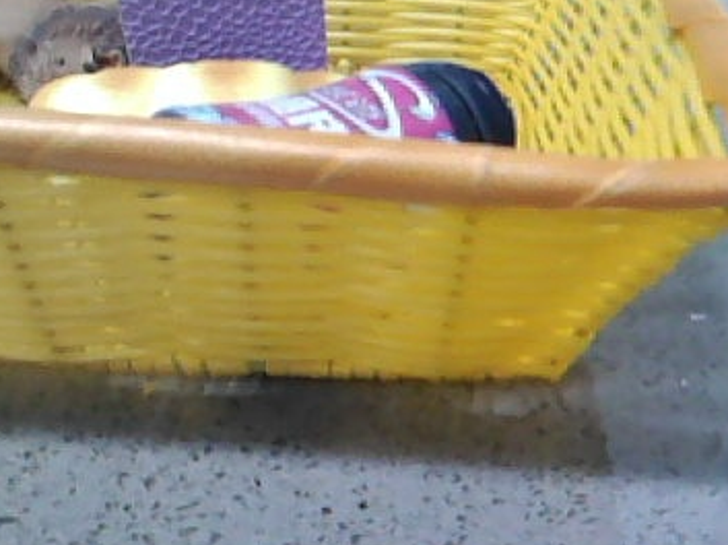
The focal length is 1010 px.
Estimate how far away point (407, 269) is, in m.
0.188
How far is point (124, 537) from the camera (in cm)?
19.2
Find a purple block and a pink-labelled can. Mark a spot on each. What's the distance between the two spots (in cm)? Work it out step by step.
Purple block: pixel (225, 3), depth ≈ 29.7 cm
Pink-labelled can: pixel (450, 102), depth ≈ 24.0 cm
Gap in the image plane ≈ 8.2 cm
Depth gap = 29.7 - 24.0 = 5.7 cm
Straight-line distance = sqrt(gap in the image plane^2 + depth gap^2) = sqrt(8.2^2 + 5.7^2) = 10.0 cm
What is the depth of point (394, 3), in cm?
39.6
